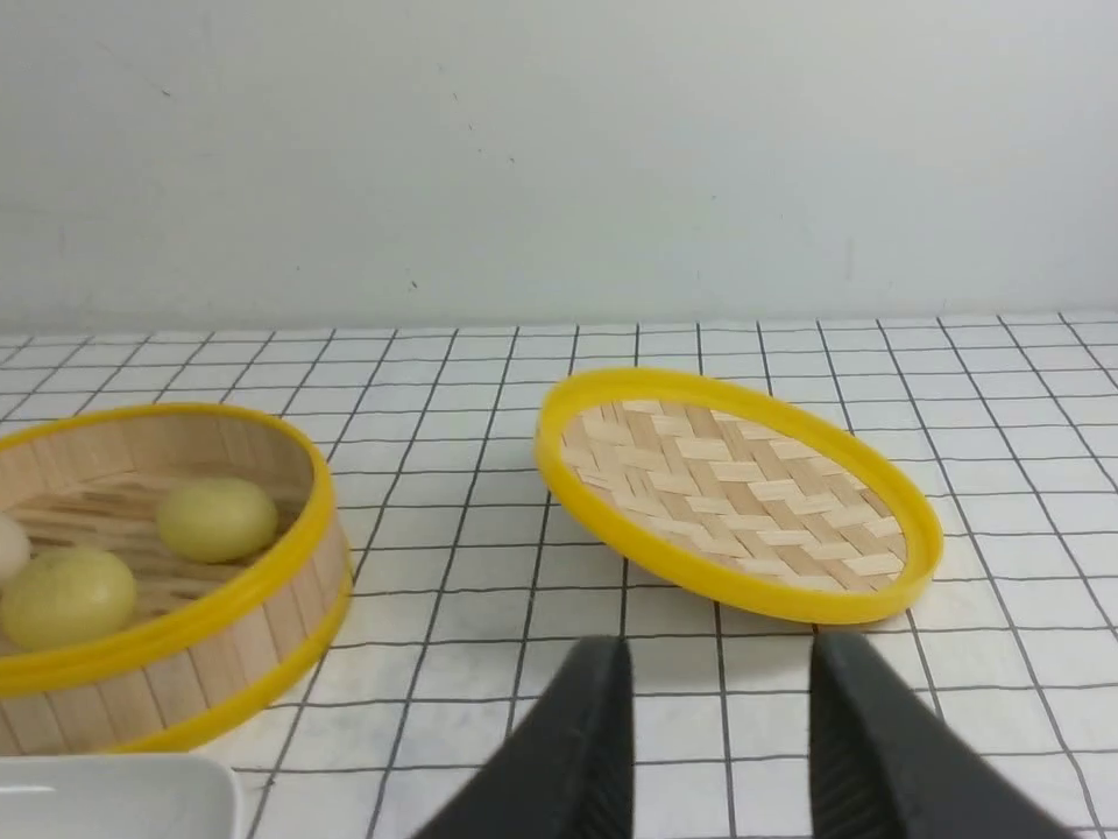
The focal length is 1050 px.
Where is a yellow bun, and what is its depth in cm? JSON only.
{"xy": [217, 514], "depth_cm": 51.8}
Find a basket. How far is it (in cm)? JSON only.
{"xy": [149, 689], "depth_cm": 44.7}
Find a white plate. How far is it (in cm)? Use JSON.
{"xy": [103, 796], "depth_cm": 42.9}
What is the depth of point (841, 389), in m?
0.720
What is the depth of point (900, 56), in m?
0.720
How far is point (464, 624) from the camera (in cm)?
53.2
